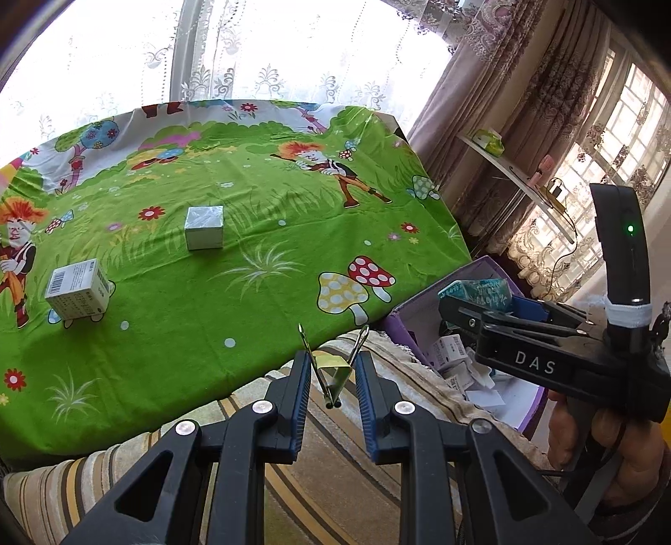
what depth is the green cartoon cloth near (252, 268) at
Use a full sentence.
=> The camera sees the green cartoon cloth near (252, 268) at a depth of 0.276 m.
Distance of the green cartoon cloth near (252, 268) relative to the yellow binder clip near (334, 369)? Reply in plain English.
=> Straight-line distance, the yellow binder clip near (334, 369) to the green cartoon cloth near (252, 268): 0.193 m.
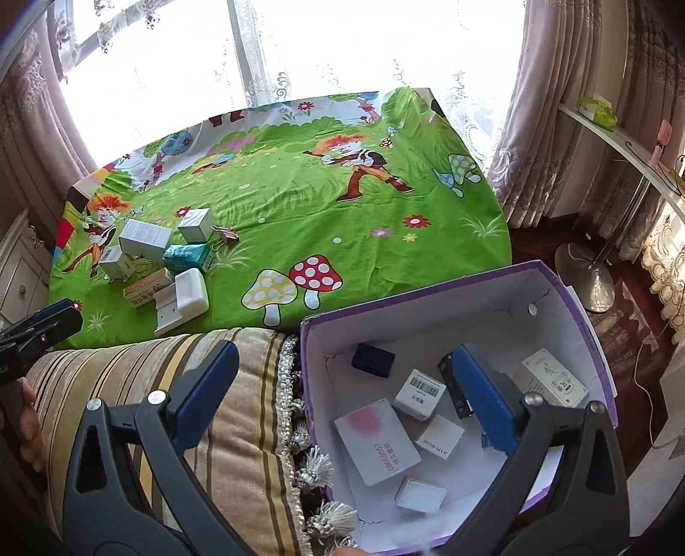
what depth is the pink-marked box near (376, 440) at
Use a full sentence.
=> The camera sees the pink-marked box near (376, 440) at a depth of 0.233 m.
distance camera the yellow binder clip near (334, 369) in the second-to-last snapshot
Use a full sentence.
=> The yellow binder clip near (334, 369) in the second-to-last snapshot has a depth from the camera of 0.115 m.
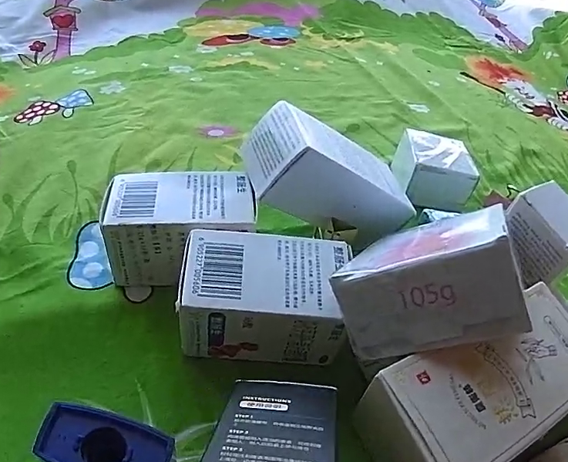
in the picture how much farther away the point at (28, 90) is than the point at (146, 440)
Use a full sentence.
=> The extra depth of the point at (28, 90) over the point at (146, 440) is 0.217 m.
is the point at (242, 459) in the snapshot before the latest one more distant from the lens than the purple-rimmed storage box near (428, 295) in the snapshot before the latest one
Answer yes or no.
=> No
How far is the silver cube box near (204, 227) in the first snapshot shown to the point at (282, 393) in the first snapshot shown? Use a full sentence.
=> The segment joining the silver cube box near (204, 227) in the first snapshot shown and the point at (282, 393) in the first snapshot shown has a length of 0.225 m.
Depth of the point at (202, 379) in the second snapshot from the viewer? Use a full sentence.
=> The camera sees the point at (202, 379) in the second snapshot at a depth of 0.077 m.
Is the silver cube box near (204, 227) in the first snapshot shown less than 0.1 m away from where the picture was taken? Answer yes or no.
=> No
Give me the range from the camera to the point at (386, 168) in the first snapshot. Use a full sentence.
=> The image puts the point at (386, 168) in the first snapshot at a depth of 0.500 m.
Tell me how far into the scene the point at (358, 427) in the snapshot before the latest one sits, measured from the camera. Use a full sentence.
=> The camera sees the point at (358, 427) in the snapshot before the latest one at a depth of 0.245 m.
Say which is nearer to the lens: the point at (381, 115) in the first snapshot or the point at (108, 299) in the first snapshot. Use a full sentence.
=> Of the two, the point at (381, 115) in the first snapshot and the point at (108, 299) in the first snapshot, the one nearest the camera is the point at (108, 299) in the first snapshot.
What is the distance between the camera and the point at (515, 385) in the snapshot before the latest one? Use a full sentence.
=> The z-distance from the camera to the point at (515, 385) in the snapshot before the latest one is 0.071 m.
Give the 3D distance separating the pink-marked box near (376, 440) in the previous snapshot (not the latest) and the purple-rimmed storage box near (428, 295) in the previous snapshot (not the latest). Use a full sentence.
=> The actual distance between the pink-marked box near (376, 440) in the previous snapshot (not the latest) and the purple-rimmed storage box near (428, 295) in the previous snapshot (not the latest) is close to 0.167 m.
